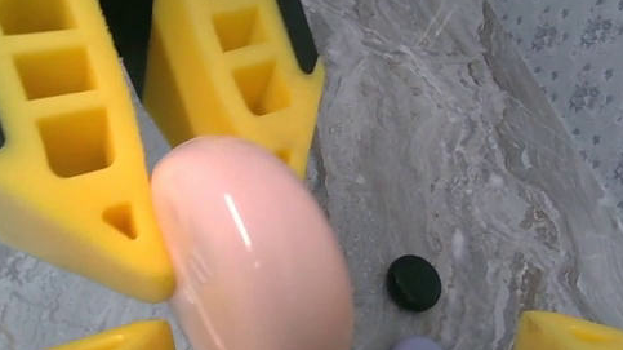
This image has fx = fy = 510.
[request] To reach the case near (253, 284), which way would the black round disc near (415, 283) need to slide across the image, right or left?
A: left B: right
[reply] A
[request] The black round disc near (415, 283) is staying where it is; to get the case near (253, 284) there, must it go farther from the camera or closer to it?
A: closer B: farther
[reply] B
[request] To steer the gripper toward the case near (253, 284), which vertical direction in the image is correct?
A: down B: up
[reply] B
